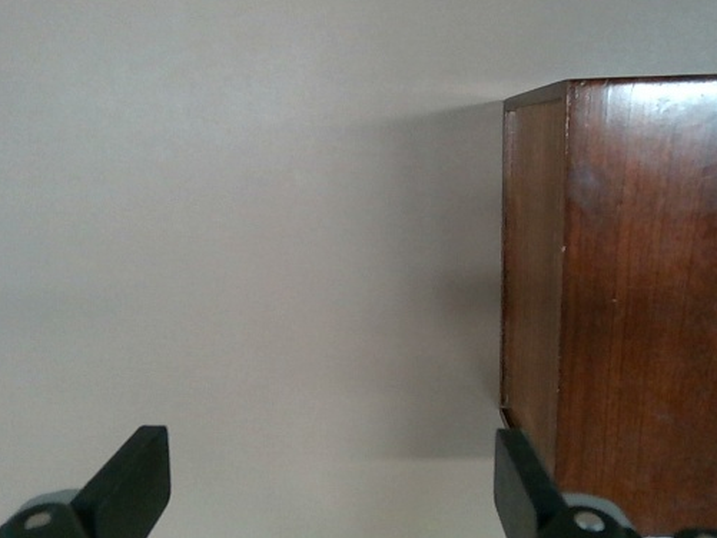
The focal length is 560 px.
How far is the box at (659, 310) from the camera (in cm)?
41.0
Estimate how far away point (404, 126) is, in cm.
58.5
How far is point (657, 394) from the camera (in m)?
0.397
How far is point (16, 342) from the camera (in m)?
0.649
